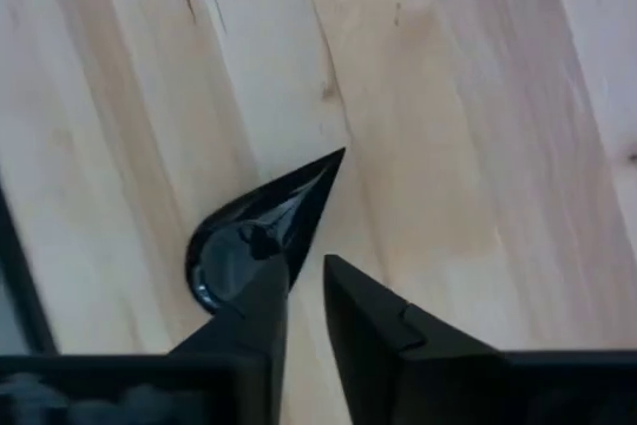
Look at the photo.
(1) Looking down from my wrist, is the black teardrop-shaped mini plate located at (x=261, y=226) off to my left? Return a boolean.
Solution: true
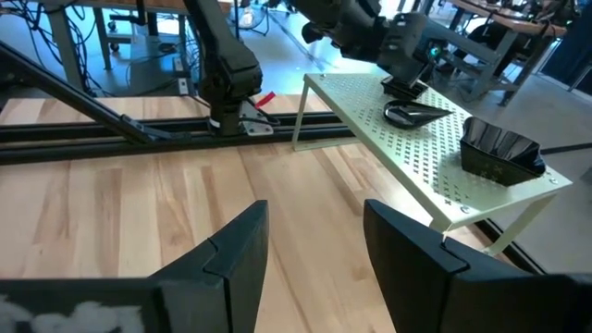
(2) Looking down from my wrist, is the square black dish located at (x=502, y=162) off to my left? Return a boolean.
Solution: false
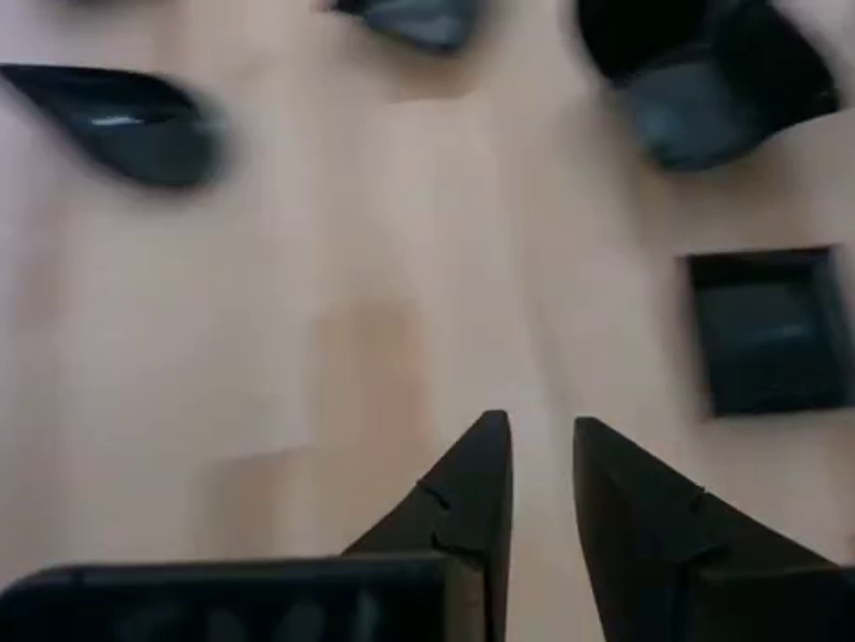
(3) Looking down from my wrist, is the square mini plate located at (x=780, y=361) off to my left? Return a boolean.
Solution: false
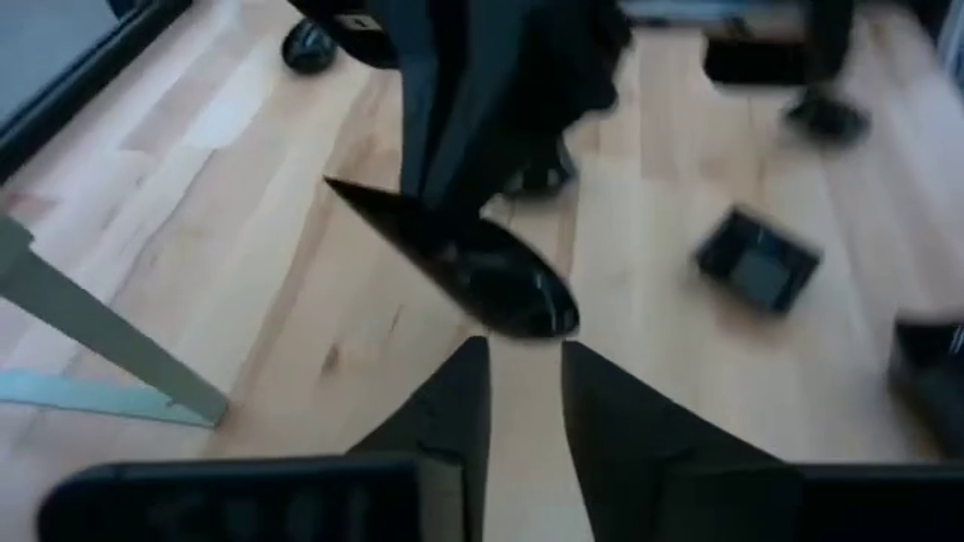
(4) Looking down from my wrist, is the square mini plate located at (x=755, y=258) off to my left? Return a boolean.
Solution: false
